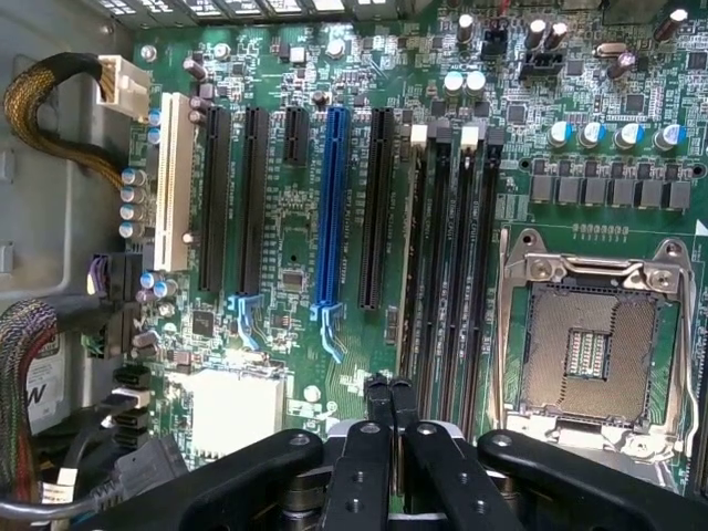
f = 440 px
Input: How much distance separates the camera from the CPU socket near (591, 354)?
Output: It's about 18.4 centimetres away.
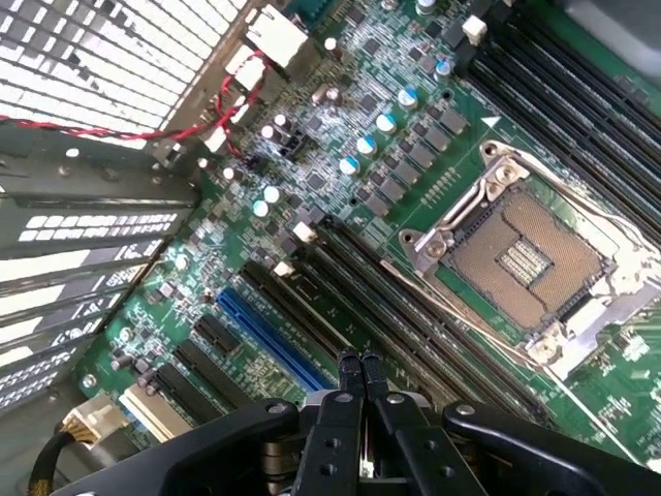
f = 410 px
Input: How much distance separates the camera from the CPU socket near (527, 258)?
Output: It's about 18.9 centimetres away.
